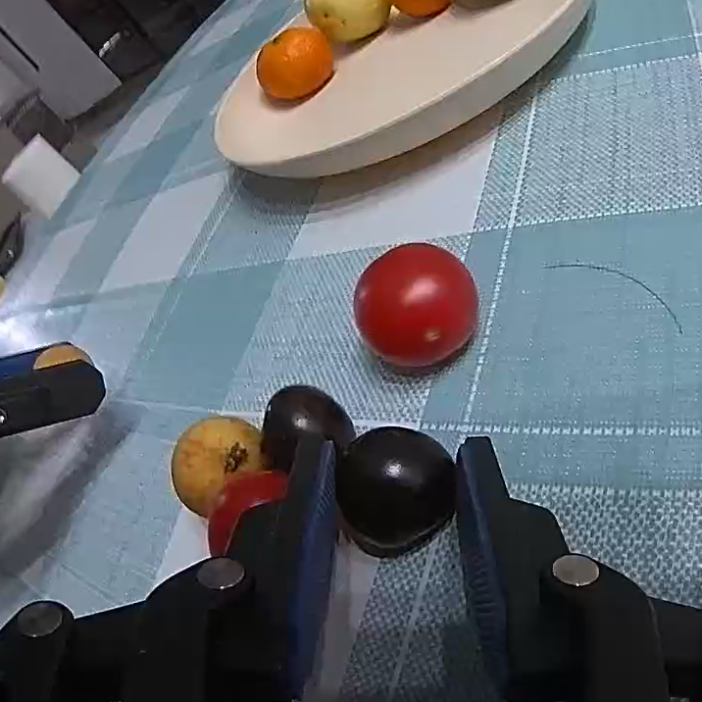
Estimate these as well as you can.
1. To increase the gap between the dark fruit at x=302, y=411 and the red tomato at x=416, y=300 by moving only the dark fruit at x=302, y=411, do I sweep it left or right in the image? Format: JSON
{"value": "left"}
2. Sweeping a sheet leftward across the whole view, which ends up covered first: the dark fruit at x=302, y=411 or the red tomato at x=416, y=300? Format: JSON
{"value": "the red tomato"}
